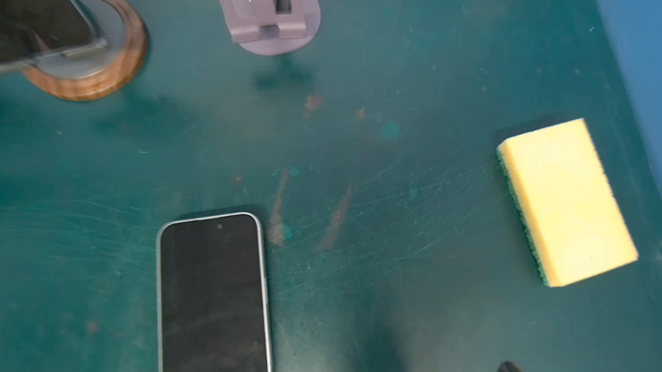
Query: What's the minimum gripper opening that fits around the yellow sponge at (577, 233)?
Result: About 7.3 cm, judging by the image.
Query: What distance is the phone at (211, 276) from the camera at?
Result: It's about 21.7 cm away.
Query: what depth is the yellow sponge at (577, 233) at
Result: Estimated at 23.1 cm.
